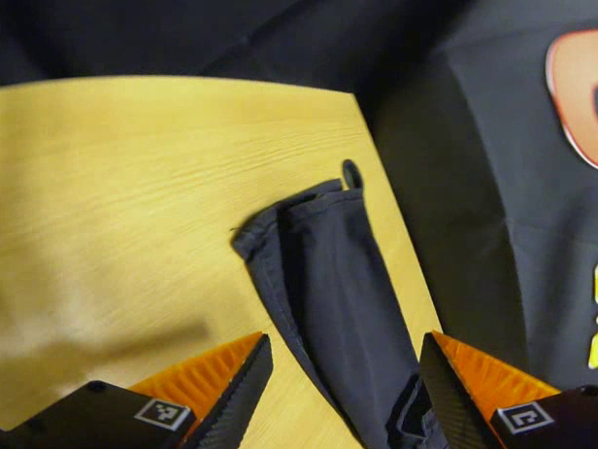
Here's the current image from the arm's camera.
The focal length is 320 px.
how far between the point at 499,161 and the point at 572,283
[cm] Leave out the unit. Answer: 30.3
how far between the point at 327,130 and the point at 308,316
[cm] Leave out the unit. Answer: 29.1
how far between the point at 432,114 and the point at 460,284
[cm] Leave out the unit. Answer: 36.0
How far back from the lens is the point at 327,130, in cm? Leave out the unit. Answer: 41.8
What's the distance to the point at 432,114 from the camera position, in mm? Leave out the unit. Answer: 446
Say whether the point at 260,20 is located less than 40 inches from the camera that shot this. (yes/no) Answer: Yes.
